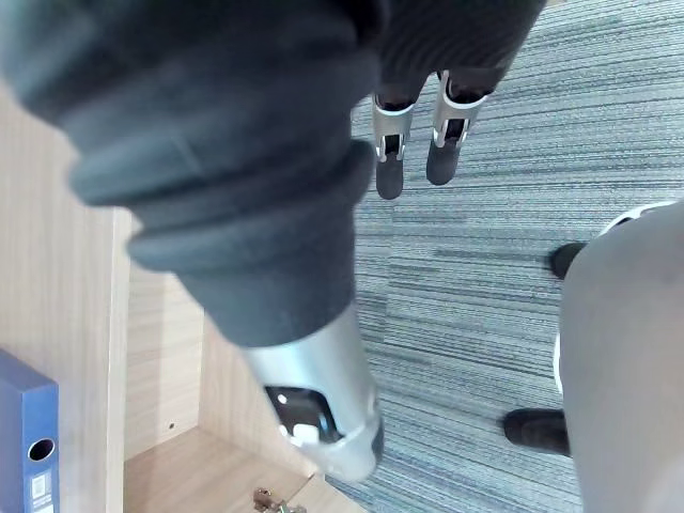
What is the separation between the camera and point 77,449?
14.09 inches

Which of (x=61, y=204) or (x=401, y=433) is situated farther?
(x=401, y=433)

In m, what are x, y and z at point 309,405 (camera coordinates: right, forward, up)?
(-0.005, 0.066, -0.028)

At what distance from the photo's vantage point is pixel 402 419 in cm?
64.6

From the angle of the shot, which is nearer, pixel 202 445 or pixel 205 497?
pixel 205 497

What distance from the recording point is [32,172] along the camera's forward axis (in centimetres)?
39.4

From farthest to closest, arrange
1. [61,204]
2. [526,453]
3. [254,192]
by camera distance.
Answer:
[526,453]
[61,204]
[254,192]

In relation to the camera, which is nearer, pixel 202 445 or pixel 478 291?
pixel 478 291

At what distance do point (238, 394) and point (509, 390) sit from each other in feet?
1.849

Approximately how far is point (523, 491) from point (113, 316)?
668 mm

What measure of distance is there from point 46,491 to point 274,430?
15.83 inches

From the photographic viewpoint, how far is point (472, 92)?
0.403 feet

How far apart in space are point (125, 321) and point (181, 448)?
21.11 inches

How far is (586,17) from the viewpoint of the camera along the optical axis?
48.0cm

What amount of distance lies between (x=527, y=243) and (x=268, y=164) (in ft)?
1.929

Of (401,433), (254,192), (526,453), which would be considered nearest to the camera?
(254,192)

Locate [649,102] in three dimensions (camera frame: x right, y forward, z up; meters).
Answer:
(0.449, 0.448, 0.238)

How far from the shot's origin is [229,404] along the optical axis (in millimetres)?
769

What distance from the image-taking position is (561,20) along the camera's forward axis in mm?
496

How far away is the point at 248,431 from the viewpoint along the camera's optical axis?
738mm

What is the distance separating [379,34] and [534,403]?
63.5cm

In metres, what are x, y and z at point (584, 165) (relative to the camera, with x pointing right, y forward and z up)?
(0.381, 0.489, 0.159)

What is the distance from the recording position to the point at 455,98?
12.8 cm
